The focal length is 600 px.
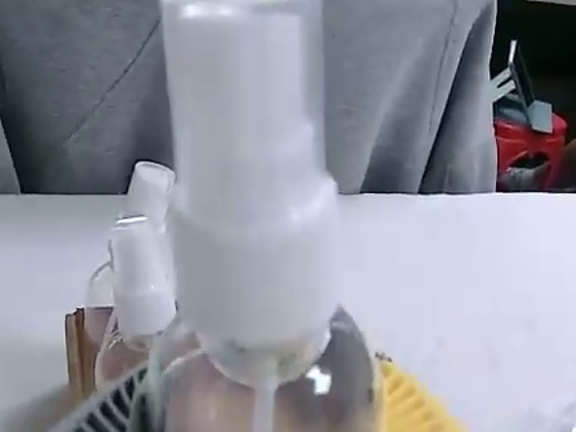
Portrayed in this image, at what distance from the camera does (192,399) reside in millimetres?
122

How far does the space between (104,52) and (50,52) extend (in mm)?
38

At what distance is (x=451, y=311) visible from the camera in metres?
0.395

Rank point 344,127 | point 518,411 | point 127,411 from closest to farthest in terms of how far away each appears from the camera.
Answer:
point 127,411 → point 518,411 → point 344,127

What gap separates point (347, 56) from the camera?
17.89 inches

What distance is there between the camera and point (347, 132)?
48.6 centimetres

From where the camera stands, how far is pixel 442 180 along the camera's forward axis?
544mm

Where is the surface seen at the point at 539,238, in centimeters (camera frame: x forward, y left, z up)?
(48.1, -18.8, -1.7)

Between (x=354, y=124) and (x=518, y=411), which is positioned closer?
(x=518, y=411)

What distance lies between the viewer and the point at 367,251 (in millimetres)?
422

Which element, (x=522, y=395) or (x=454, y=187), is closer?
(x=522, y=395)

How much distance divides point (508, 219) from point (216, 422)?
0.417 meters

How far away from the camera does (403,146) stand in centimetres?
51.7

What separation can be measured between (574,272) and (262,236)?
1.347 ft

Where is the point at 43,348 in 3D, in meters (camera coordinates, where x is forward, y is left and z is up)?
(0.314, 0.132, -0.072)

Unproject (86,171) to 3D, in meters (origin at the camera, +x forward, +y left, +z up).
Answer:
(0.451, 0.154, 0.034)

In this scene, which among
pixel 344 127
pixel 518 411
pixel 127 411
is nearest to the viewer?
pixel 127 411

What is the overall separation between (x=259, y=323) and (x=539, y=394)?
11.81 inches

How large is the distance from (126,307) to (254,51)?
127mm

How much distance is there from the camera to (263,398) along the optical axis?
11.5cm

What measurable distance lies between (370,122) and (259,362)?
0.393 m

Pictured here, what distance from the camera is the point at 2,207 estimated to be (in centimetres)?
39.0

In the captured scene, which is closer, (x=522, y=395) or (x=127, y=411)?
(x=127, y=411)
